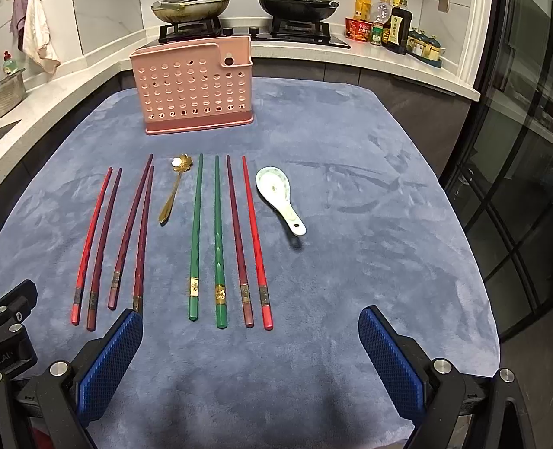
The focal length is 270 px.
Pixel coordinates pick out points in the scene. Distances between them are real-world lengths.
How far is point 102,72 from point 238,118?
55.1 centimetres

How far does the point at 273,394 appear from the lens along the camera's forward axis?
175mm

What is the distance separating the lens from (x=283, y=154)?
37.5 centimetres

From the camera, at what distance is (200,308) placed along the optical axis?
22.1 cm

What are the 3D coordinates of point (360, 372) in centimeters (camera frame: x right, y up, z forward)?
(7.2, -12.0, 18.9)

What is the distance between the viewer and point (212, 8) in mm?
744

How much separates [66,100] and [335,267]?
0.689 meters

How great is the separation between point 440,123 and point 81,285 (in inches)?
46.64

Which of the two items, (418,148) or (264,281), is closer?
(264,281)

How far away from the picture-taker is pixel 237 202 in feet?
1.008

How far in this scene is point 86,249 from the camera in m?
0.245

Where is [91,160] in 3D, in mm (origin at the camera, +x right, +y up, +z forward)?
(-306, 113, 361)

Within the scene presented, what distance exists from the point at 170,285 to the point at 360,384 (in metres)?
0.191

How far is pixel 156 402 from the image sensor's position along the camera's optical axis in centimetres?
15.9

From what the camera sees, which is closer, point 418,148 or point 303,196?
point 303,196

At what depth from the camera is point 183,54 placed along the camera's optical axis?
0.313 meters

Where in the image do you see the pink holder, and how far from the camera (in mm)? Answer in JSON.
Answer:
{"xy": [197, 89], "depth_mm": 362}

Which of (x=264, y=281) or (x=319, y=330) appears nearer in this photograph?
(x=319, y=330)
